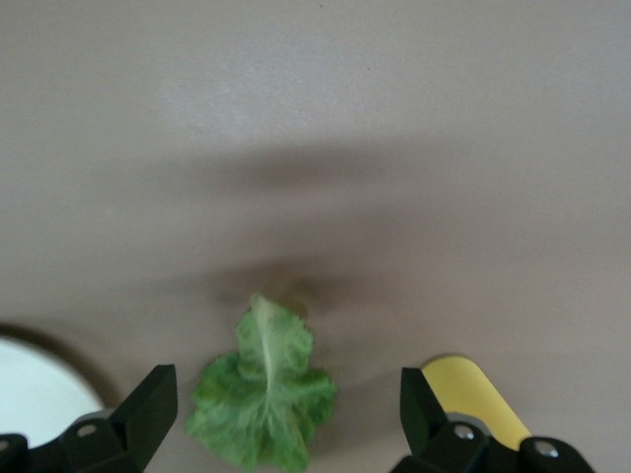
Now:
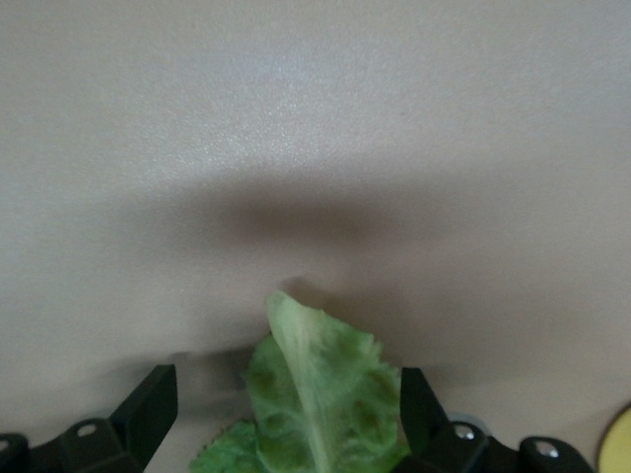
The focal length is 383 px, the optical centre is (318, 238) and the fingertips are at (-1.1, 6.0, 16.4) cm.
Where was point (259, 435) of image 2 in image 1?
[239, 360]
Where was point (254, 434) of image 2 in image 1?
[237, 359]
